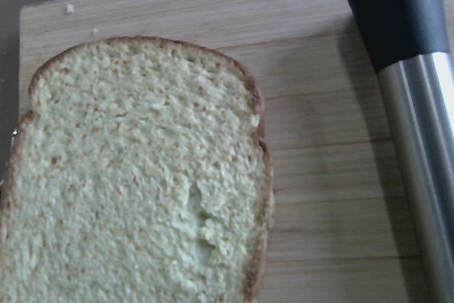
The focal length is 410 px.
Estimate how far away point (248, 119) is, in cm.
16.1
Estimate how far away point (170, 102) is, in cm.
16.7
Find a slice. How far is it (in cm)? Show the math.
Position in the image: (131, 242)
Edges: (4, 190), (269, 212)
Span in the image = sqrt((269 - 4)^2 + (212 - 190)^2) = 266 px
Actual span: about 11.0 cm
Distance = focal length * actual span / span in the image = 410 * 11.0 / 266 = 17.0 cm
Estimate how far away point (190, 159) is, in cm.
16.1
